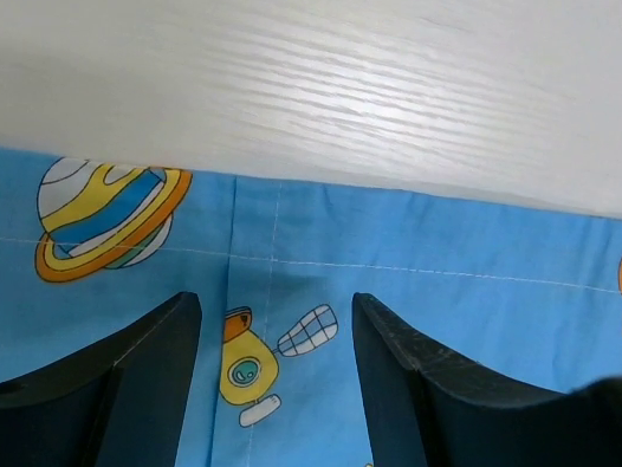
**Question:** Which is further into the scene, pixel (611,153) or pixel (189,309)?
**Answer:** pixel (611,153)

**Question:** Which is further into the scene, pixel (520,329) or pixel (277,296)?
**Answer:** pixel (520,329)

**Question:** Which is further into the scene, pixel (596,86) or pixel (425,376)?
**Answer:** pixel (596,86)

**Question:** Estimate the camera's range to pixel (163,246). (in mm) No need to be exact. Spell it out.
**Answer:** one hundred forty-three millimetres

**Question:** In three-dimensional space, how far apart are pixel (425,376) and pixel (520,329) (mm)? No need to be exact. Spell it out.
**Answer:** one hundred twenty-eight millimetres

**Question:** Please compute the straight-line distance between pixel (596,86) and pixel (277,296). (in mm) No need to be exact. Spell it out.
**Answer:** one hundred thirty-six millimetres

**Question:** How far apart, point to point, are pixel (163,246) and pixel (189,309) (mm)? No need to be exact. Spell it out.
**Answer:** twenty-two millimetres

